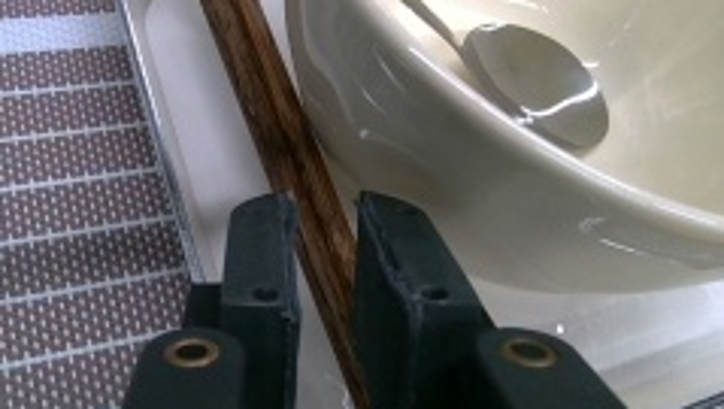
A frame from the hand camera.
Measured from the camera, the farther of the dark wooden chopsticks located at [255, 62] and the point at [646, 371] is the point at [646, 371].
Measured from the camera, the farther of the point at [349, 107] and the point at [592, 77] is the point at [592, 77].
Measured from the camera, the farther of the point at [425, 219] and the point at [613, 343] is the point at [613, 343].
